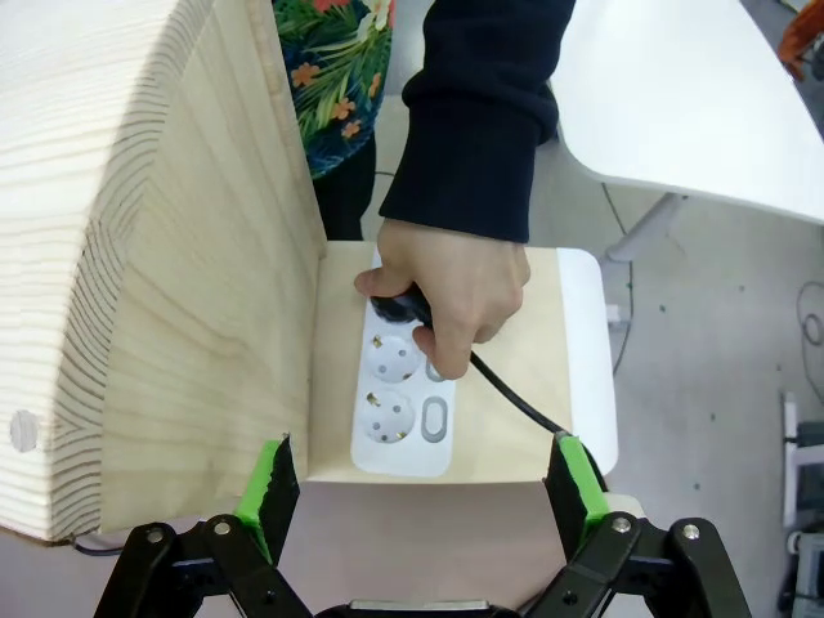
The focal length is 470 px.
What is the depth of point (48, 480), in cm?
6.3
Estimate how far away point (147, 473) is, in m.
0.105
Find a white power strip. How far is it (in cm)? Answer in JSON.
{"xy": [404, 402], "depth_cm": 31.7}
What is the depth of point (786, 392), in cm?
141.0
